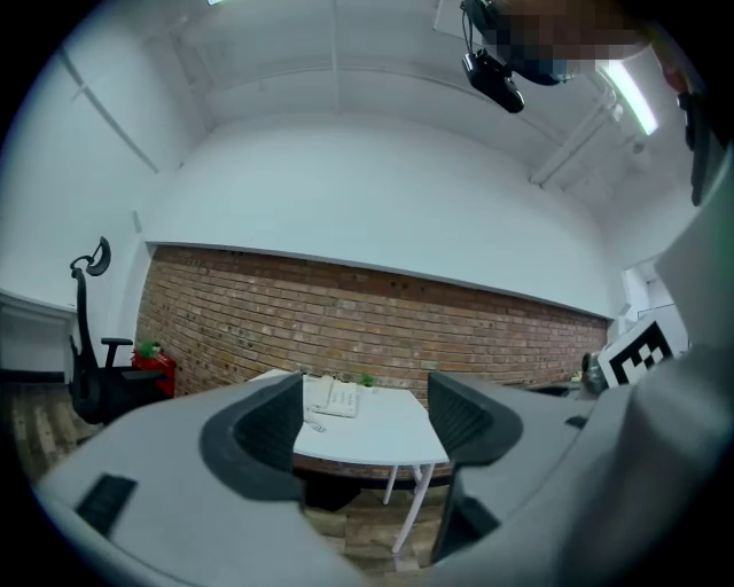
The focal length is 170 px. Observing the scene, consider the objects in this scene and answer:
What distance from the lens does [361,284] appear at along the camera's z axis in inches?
40.83

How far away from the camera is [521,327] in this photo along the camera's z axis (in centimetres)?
103.3

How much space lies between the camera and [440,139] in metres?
1.24

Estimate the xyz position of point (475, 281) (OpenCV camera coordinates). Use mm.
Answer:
(648, -59, 939)

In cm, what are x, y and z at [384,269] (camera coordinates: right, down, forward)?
(9.9, -12.1, 97.0)

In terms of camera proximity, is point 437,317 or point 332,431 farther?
point 437,317

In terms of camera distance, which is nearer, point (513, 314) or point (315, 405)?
point (315, 405)

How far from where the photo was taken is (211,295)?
961 millimetres

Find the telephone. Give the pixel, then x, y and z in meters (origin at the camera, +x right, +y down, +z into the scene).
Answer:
[335,396], at (-0.123, 0.406, 0.603)

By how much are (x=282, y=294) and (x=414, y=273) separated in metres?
0.79

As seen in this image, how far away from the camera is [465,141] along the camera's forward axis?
1274 mm

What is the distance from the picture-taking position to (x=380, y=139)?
1.18 meters

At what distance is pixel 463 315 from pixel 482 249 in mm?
453

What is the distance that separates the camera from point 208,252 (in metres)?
1.03

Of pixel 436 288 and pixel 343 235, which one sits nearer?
pixel 343 235

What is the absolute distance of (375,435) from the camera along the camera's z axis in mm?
435

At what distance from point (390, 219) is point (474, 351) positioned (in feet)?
3.24

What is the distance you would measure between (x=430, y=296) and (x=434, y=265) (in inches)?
8.18
